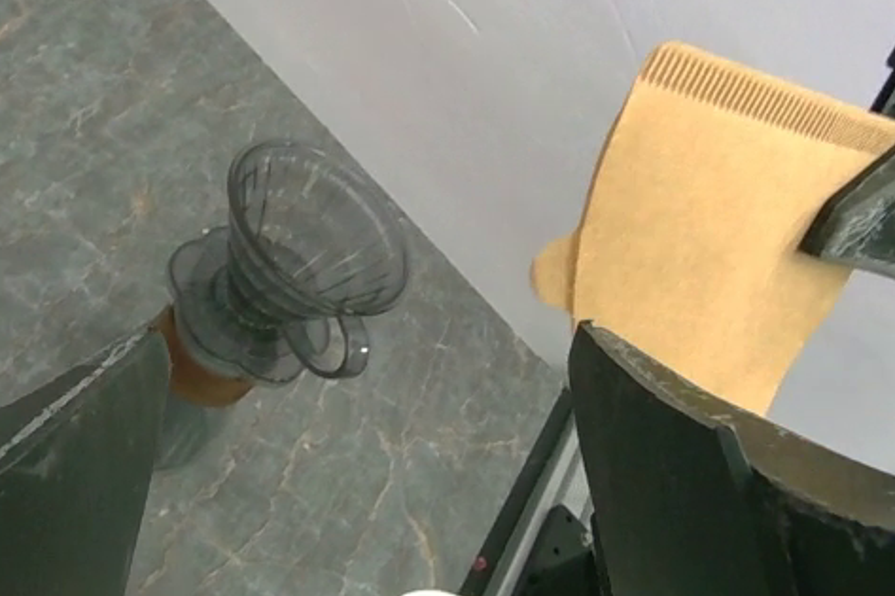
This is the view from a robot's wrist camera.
Prompt: Is the brown paper coffee filter at <735, 148> to the gripper's left or to its right?
Response: Confirmed: right.

Prompt: How far is the brown paper coffee filter at <735, 148> from where the picture was taken? Roughly is fine.
Response: About 184 millimetres.

